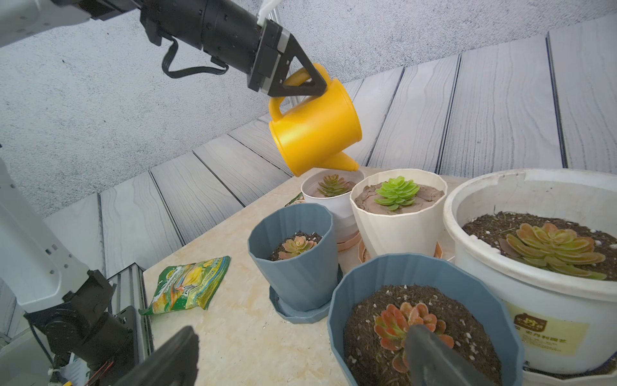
Operator: Camera distance of the yellow watering can at (315, 133)? Answer in metres. Leave out the unit.
Robot: 0.309
Operator: Camera distance of the pink-green succulent at (332, 185)? Answer in metres. Leave out the unit.
Robot: 0.423
Operator: Camera distance of the spot at (176, 32)? Answer in metres. Leave out the unit.
Robot: 0.228
Operator: Camera distance of the spot at (351, 57)? Answer in metres. Leave out the unit.
Robot: 0.644
Operator: Camera distance of the spot at (200, 195)? Answer in metres. Leave out the unit.
Robot: 0.725
Operator: Camera distance of the spot at (374, 225)? Answer in metres. Leave out the unit.
Robot: 0.301
